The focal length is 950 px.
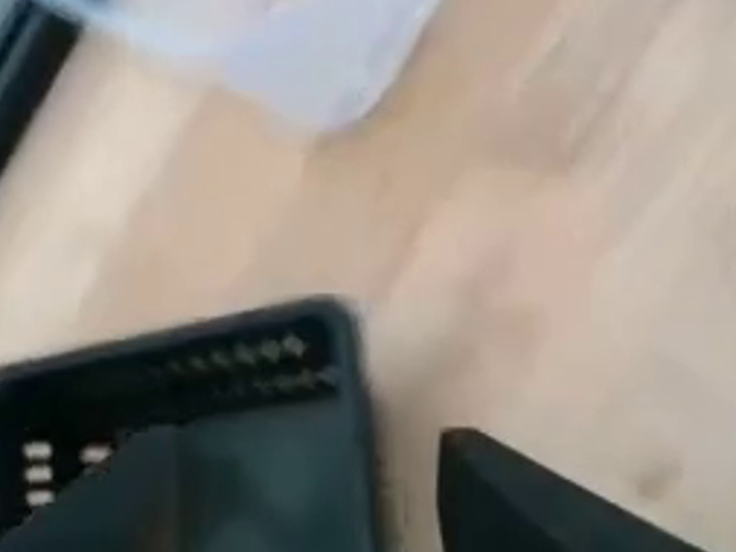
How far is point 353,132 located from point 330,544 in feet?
0.414

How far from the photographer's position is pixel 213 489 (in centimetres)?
28.2

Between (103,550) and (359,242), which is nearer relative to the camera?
(103,550)

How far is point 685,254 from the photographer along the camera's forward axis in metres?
0.260

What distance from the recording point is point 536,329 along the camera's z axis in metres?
0.267

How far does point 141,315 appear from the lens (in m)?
0.310

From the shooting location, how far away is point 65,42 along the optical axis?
0.345 metres

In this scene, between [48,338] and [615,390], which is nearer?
[615,390]

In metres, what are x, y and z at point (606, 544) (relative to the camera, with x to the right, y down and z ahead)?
(0.019, 0.021, 0.078)

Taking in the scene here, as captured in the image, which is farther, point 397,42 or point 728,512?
point 397,42

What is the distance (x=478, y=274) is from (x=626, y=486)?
69 millimetres

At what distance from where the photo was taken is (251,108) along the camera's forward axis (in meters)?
0.315

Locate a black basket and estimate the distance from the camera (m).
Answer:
[158,399], 0.273 m

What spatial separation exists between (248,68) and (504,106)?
0.076 metres

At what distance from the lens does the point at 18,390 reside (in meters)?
0.254

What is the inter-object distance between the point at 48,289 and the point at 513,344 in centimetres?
16.4

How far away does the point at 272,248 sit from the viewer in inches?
11.80

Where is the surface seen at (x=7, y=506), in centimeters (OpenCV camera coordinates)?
(-10.1, 6.5, 25.0)
